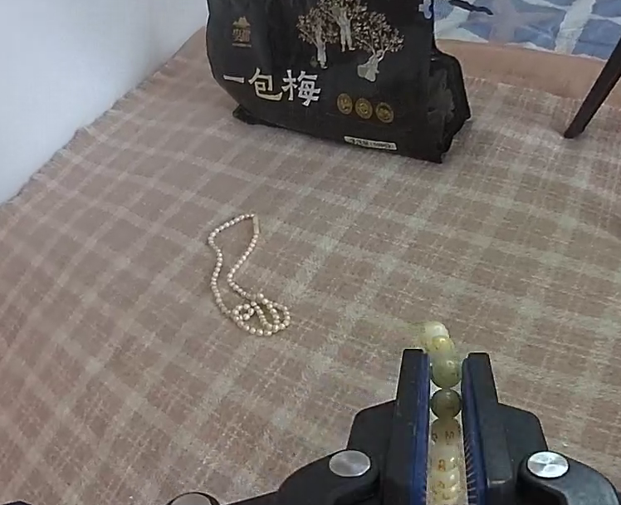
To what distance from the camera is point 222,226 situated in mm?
389

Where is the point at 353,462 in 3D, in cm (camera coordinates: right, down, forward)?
(0.6, 3.5, 8.0)

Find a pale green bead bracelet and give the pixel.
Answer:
(445, 406)

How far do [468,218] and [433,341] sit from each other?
9.08 inches

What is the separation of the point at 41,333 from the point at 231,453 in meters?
0.200

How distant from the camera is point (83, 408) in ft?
1.003

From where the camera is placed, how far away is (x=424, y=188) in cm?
36.7

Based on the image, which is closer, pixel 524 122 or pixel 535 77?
pixel 524 122

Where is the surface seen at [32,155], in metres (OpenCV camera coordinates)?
(-0.336, -0.106, 0.534)

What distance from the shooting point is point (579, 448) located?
211 mm

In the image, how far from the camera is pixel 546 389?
23.9cm

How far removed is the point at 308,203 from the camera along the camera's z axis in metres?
0.385

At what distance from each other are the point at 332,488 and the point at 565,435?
196mm

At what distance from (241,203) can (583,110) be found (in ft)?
0.930

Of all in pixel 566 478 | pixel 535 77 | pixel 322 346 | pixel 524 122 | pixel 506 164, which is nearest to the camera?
pixel 566 478

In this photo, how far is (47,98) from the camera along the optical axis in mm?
526

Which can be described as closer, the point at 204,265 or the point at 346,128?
the point at 204,265

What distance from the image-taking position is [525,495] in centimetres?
7.1
